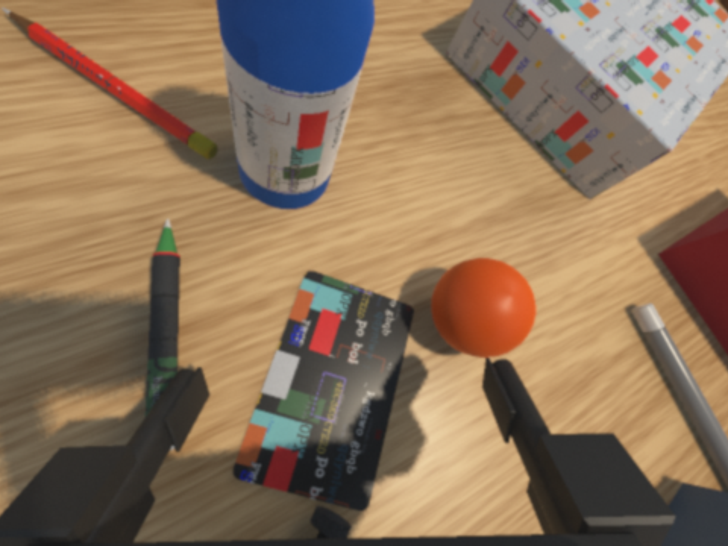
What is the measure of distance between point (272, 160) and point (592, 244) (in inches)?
7.43

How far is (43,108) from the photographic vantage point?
155mm

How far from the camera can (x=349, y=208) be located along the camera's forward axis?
0.581ft

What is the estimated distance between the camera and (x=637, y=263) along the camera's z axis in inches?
8.46

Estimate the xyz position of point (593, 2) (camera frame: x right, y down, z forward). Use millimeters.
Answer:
(131, -153, 201)

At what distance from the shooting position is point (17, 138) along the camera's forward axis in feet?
0.486

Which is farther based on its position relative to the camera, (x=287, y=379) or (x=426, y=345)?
(x=426, y=345)

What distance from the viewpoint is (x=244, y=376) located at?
14.1cm

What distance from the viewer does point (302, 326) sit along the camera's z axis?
152 mm

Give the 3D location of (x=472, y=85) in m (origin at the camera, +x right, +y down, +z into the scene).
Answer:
(0.070, -0.120, 0.227)

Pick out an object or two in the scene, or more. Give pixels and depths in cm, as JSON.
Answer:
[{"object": "ball", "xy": [483, 307], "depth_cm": 13.3}, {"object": "pen", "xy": [163, 317], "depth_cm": 13.2}, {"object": "card", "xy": [328, 395], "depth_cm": 14.6}, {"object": "pencil", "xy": [116, 87], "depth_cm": 15.8}, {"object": "bottle", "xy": [291, 90], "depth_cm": 10.2}, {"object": "box", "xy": [599, 75], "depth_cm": 18.1}]

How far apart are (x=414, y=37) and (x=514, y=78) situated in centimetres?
7.0

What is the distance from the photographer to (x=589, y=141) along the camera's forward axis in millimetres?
201

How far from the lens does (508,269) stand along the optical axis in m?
0.142

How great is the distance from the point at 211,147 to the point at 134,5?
97 mm

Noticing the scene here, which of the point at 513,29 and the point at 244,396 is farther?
the point at 513,29

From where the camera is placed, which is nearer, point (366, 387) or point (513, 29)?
point (366, 387)

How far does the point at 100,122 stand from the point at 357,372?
15.9 centimetres
